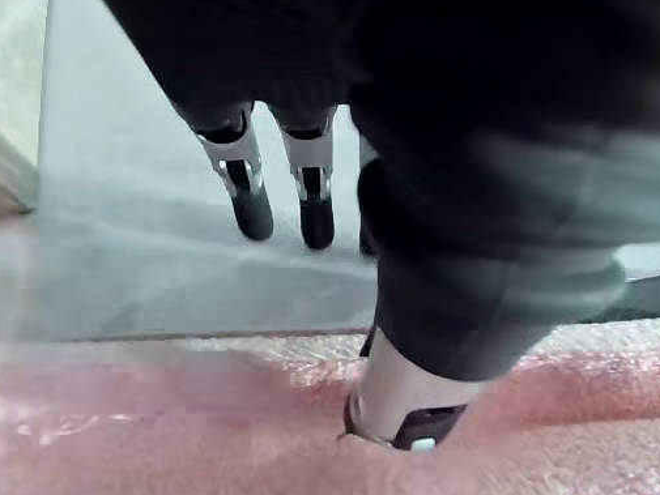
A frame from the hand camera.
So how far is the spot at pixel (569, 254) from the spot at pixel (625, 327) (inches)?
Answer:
3.0 in
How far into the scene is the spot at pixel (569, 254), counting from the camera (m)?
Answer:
0.059 m
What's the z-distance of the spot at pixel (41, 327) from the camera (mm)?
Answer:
140 mm
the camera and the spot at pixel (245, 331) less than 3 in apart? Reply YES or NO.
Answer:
NO
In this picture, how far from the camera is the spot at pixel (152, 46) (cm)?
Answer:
8.9 cm
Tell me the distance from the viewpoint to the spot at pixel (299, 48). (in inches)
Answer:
3.2 in
